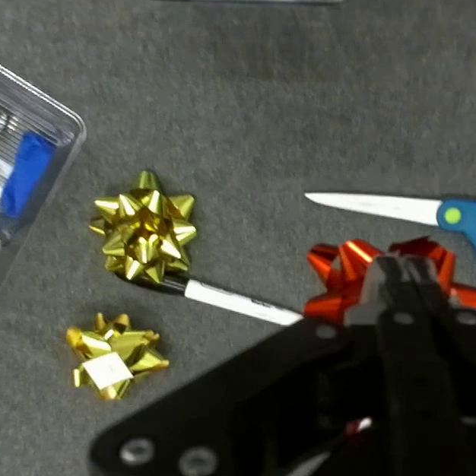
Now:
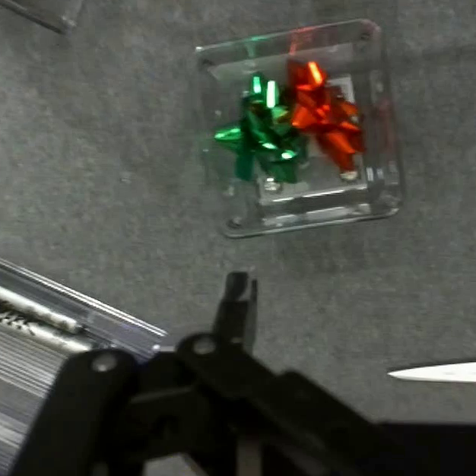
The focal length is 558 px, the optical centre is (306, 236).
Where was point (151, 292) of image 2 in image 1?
[62, 64]
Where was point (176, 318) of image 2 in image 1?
[87, 100]
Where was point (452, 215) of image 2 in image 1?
[402, 36]
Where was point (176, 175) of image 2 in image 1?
out of view
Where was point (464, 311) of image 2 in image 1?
[394, 143]
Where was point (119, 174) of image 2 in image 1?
out of view
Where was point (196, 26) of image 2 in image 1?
out of view
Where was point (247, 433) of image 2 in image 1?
on the gripper
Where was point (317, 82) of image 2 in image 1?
out of view
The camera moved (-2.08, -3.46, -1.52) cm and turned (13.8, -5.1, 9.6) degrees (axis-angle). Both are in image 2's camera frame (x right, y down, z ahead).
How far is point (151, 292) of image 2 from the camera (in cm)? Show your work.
Match in image 1: (62, 64)
Lens distortion: small
Corrected for the turn = (62, 64) rotated by (-13.8, 5.1, -9.6) degrees = (114, 242)
Disparity in y = 242 - 292 = -50 px
Pixels from centre = 242 - 236 = 6 px
Depth = (focal length * move down - pixels from centre * move ahead) / disparity = (558 * (-3.46) - 6 * (-1.52)) / (-50) = (-1930.68 - (-9.12)) / (-50) = -1921.56 / (-50) = 38.4 cm
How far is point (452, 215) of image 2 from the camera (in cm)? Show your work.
Match in image 1: (402, 36)
Lens distortion: small
Corrected for the turn = (402, 36) rotated by (-13.8, 5.1, -9.6) degrees = (424, 159)
Disparity in y = 159 - 215 = -56 px
Pixels from centre = 159 - 236 = -77 px
Depth = (focal length * move down - pixels from centre * move ahead) / disparity = (558 * (-3.46) - (-77) * (-1.52)) / (-56) = (-1930.68 - 117.04) / (-56) = -2047.72 / (-56) = 36.6 cm
